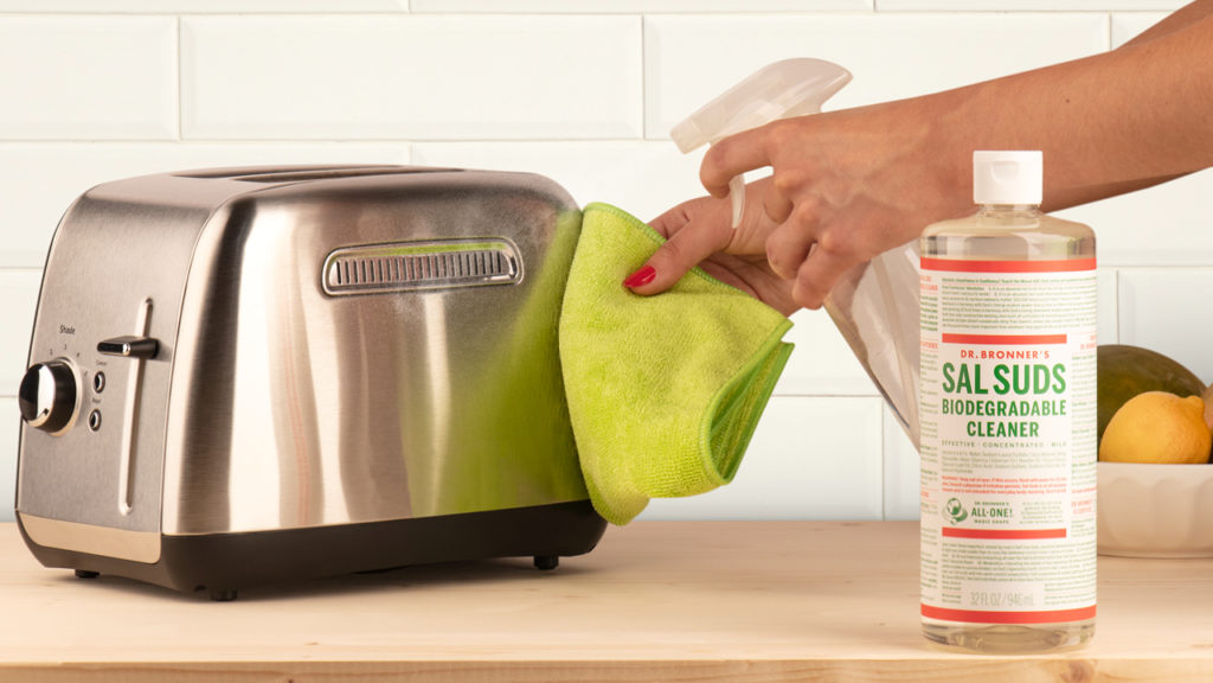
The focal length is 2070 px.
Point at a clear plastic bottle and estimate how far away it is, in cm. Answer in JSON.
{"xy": [1007, 419], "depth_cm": 87.2}
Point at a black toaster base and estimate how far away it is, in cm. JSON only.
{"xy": [347, 549], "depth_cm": 102.9}
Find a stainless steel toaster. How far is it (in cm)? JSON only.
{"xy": [302, 375], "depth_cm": 101.4}
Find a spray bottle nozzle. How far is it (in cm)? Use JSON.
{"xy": [761, 107], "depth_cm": 105.6}
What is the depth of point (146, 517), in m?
1.007
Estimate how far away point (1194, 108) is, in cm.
92.5
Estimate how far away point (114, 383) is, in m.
1.028
